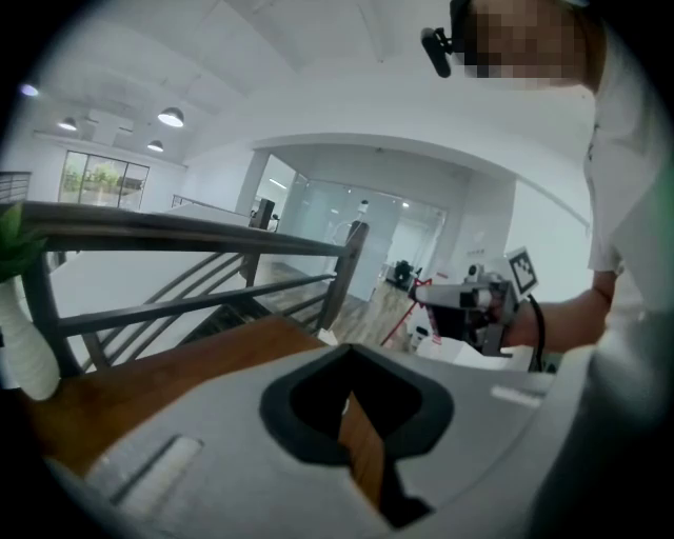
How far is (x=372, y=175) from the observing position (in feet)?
11.12

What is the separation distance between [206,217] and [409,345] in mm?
3290

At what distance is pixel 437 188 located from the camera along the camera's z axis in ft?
9.64

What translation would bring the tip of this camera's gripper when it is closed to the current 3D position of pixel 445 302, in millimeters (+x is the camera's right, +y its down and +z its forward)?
(123, -7, 70)

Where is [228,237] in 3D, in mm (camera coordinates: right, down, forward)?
(-349, -89, 414)

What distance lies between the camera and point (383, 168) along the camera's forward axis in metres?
3.27

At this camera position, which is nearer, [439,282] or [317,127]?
[317,127]

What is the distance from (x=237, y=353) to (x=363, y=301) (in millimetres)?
3405

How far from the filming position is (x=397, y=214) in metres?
3.39

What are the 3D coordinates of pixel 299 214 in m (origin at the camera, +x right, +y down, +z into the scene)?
(-1.238, -1.494, 4.278)

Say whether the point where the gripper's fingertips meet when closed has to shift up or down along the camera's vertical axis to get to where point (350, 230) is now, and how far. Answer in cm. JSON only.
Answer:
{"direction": "up", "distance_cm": 41.6}

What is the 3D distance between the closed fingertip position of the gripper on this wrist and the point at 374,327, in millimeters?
2594

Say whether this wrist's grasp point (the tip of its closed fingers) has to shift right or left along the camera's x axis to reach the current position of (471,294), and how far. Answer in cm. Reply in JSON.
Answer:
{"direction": "right", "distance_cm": 15.5}

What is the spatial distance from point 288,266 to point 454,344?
3896mm

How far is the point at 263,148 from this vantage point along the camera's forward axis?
2.61 metres

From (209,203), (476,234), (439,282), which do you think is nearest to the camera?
(476,234)

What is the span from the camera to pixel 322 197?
13.139 ft

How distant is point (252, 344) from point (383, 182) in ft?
12.54

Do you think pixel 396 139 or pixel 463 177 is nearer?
pixel 396 139

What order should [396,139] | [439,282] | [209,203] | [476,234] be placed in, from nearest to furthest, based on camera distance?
[396,139] → [476,234] → [439,282] → [209,203]

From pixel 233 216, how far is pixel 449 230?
3848 millimetres

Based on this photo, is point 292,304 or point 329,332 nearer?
point 329,332

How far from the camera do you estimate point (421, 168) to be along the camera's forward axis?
9.768 feet

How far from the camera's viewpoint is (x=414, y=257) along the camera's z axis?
4277 mm

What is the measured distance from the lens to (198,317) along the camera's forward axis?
153.4 centimetres

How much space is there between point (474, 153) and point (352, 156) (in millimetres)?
3174

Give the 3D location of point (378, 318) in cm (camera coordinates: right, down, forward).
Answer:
(67.6, 99.5, 292.9)
